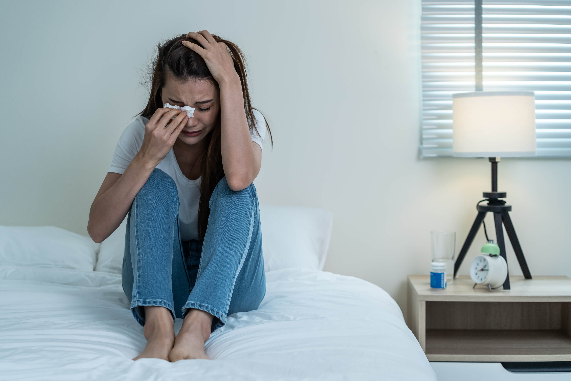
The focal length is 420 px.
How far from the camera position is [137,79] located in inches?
82.0

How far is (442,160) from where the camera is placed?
78.8 inches

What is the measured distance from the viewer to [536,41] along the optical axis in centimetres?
195

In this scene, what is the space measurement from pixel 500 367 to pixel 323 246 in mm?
815

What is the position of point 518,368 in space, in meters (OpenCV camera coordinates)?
(0.87, 0.67, 1.59)

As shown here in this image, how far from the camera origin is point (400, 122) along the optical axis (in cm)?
201

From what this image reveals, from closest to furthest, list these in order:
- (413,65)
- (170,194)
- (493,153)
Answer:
(170,194), (493,153), (413,65)

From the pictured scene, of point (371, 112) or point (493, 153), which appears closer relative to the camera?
point (493, 153)

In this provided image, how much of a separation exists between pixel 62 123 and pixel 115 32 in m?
0.52

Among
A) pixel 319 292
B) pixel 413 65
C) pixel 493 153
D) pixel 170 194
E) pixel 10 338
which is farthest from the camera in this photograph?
pixel 413 65

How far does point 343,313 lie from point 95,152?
155cm

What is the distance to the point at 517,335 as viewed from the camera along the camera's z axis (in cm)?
178

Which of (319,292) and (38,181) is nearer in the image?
(319,292)

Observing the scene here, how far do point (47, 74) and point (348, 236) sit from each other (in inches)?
66.0

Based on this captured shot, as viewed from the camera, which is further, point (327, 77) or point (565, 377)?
point (327, 77)

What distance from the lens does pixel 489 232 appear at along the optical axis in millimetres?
1994

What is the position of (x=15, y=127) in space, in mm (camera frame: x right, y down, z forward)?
(-1330, -309, 2086)

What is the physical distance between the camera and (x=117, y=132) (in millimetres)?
2080

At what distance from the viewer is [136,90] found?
208cm

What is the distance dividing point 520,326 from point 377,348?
1.36m

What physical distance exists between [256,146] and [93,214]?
490 millimetres

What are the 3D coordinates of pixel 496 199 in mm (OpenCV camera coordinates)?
(910, 38, 1825)

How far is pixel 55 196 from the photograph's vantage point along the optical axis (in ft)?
6.93
